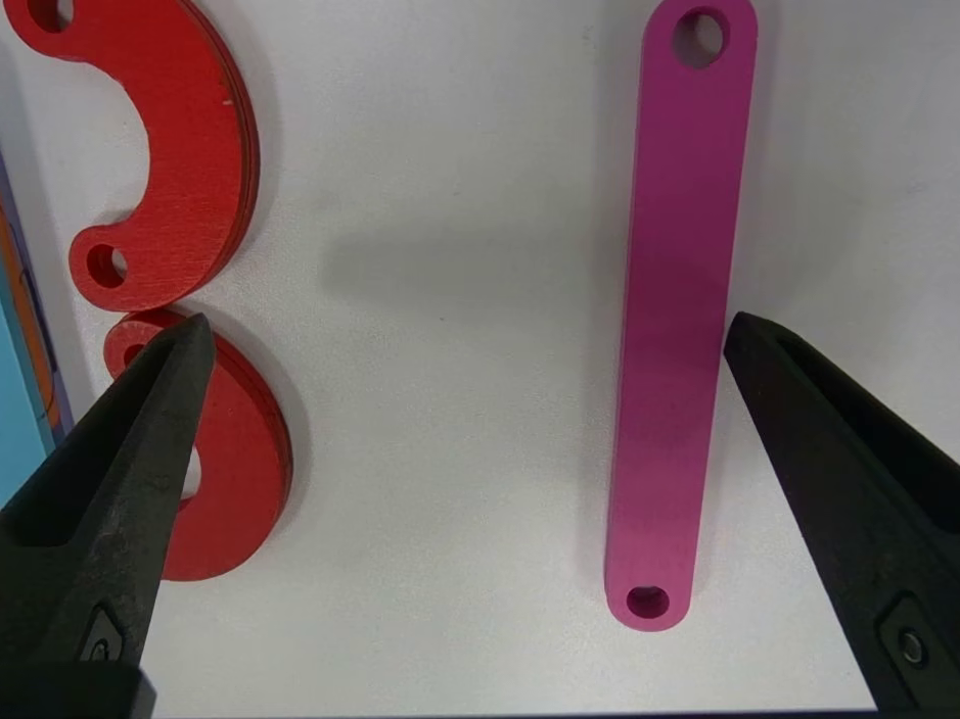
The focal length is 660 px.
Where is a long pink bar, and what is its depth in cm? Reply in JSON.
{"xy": [692, 124], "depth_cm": 11.0}
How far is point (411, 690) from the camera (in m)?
0.175
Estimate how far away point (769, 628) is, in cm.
14.8
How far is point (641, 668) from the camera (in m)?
0.158
